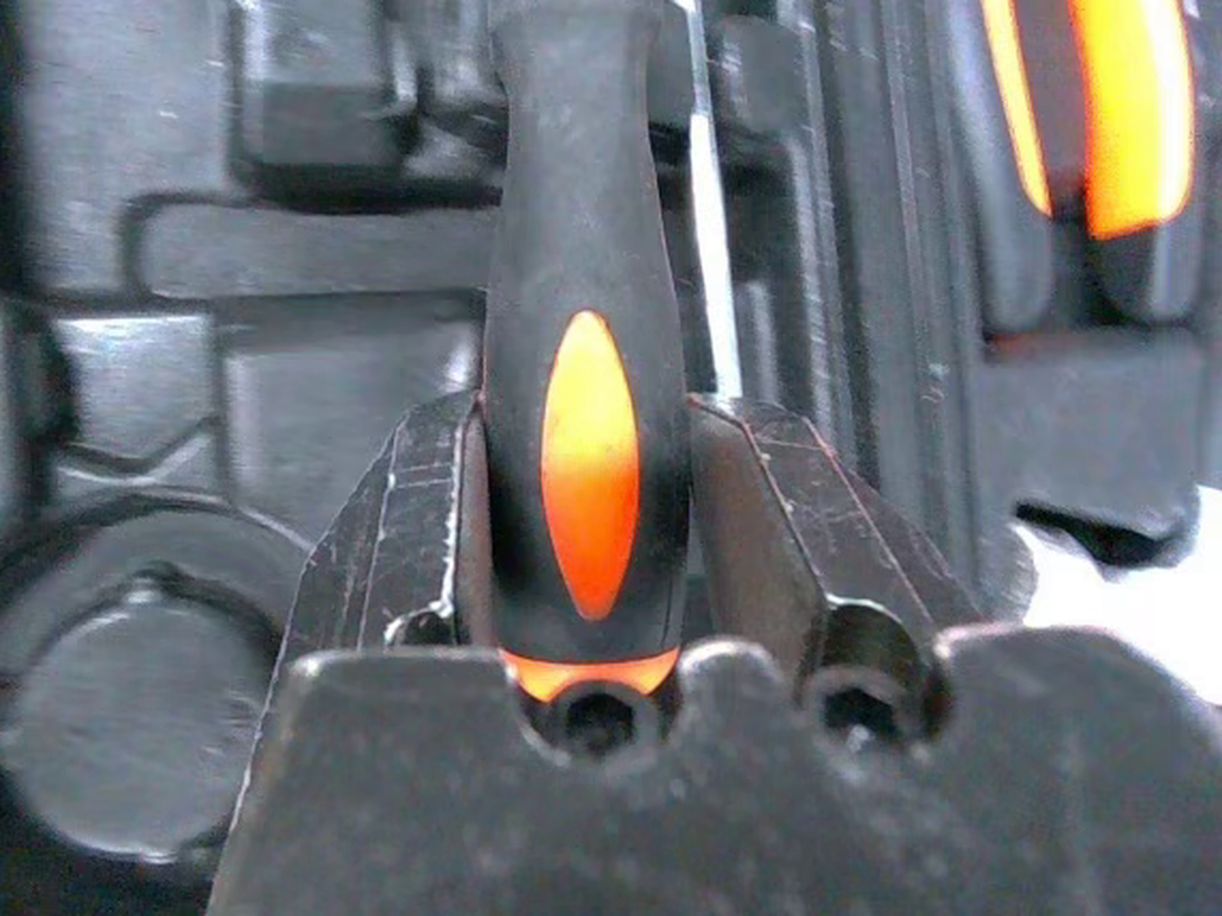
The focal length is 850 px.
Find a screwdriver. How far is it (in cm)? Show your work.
Pixel: (587, 339)
Opposite edges: (488, 298), (672, 287)
Size in the image = sqrt((672 - 488)**2 + (298 - 287)**2) = 184 px
True size ~ 2.0 cm
Depth = focal length * true size / size in the image = 850 * 2.0 / 184 = 9.2 cm
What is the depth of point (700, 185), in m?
0.124
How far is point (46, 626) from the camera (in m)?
0.094
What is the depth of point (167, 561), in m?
0.099
